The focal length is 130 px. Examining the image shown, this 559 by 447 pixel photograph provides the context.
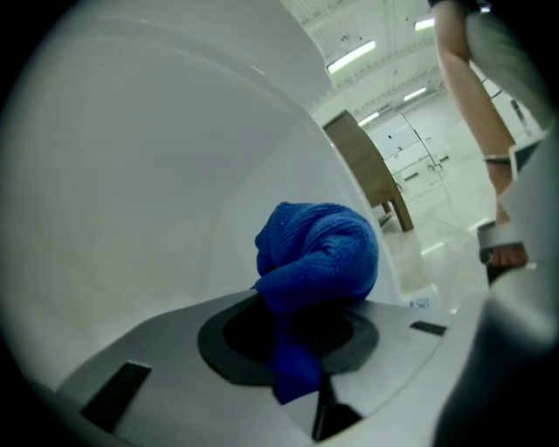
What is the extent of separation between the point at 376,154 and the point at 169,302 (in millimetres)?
893

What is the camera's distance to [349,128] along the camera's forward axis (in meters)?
0.597

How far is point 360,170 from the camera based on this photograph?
2.077ft

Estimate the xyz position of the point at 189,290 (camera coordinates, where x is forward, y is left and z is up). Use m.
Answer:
(0.119, 0.100, -0.075)

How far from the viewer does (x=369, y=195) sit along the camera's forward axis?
2.101 feet

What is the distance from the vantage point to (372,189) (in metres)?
0.624

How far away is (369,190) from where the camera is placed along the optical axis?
0.635 metres

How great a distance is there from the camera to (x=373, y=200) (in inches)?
24.85

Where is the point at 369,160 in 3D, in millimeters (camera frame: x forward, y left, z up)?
(592, -473, 336)

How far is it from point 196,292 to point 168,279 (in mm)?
35

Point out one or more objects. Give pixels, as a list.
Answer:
- white inner wall (132, 175)

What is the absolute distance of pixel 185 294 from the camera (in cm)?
11.5

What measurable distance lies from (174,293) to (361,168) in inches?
33.29

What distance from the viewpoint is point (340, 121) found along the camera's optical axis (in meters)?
0.617
